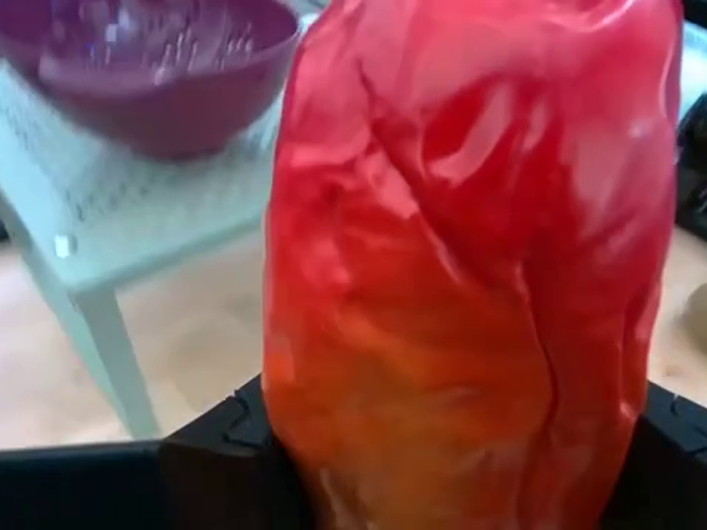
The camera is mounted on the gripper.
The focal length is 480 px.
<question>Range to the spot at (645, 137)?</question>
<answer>54 mm</answer>
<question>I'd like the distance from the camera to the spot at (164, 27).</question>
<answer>277 mm</answer>
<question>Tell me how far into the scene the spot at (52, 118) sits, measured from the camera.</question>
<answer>302 mm</answer>
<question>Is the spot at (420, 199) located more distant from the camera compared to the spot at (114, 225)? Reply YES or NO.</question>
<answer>NO</answer>
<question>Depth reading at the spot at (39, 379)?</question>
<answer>344 mm</answer>
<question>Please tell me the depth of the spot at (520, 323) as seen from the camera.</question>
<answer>56 mm</answer>
